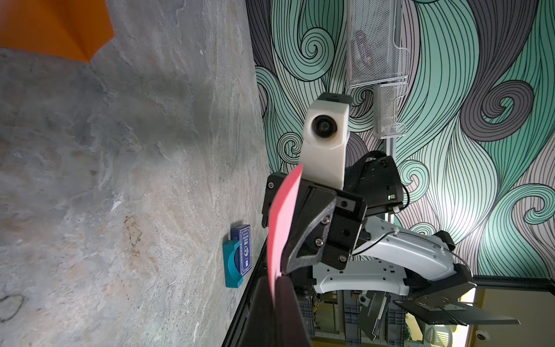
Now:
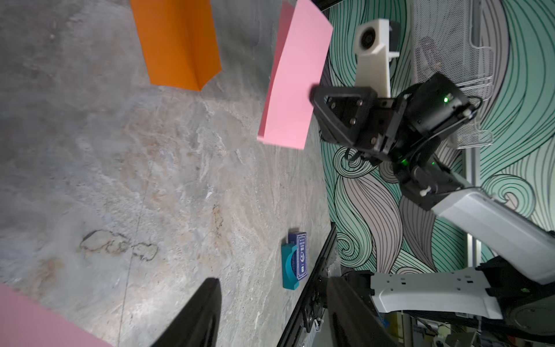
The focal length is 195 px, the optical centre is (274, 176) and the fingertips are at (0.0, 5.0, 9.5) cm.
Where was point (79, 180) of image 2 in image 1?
out of view
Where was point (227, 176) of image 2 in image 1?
[144, 177]
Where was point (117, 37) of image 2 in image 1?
out of view
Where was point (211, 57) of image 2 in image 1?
[99, 16]
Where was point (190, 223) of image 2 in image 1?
[85, 249]
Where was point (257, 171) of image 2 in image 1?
[189, 166]
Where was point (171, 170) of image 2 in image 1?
[42, 181]
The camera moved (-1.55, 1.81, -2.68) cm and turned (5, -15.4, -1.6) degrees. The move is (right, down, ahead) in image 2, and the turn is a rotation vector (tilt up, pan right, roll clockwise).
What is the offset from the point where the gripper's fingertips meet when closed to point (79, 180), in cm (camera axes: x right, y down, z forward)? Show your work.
Match in image 1: out of view, so can't triangulate
Depth ≈ 14.0 cm
Right of the camera = (x - centre x) · depth / focal length = (79 - 274) · 14.0 / 195 = -14.0 cm
Down from the camera = (y - centre y) · depth / focal length = (180 - 176) · 14.0 / 195 = 0.3 cm
Offset = (right, down, depth) - fingertips = (-14.0, 0.3, 14.0) - (0.0, 5.0, 9.5) = (-14.0, -4.7, 4.5) cm
Between the fingers? no
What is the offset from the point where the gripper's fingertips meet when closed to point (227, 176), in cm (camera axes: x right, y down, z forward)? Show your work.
Match in image 1: (144, 177)
Lens distortion: small
Without the rotation = (144, 177) rotated by (-5, 15.4, 1.6) degrees = (209, 190)
Shift in x = 209 - 227 = -18 px
Pixels from centre = 209 - 274 = -65 px
Depth = (focal length · move right - pixels from centre · move ahead) / shift = (195 · (-1.55) - (-65) · (-2.68)) / (-18) = (-302.25 - 174.2) / (-18) = -476.45 / (-18) = 26.5 cm
Right of the camera = (x - centre x) · depth / focal length = (227 - 274) · 26.5 / 195 = -6.4 cm
Down from the camera = (y - centre y) · depth / focal length = (176 - 176) · 26.5 / 195 = 0.0 cm
Offset = (right, down, depth) - fingertips = (-6.4, 0.0, 26.5) - (0.0, 5.0, 9.5) = (-6.4, -5.0, 17.0) cm
Between the fingers? no
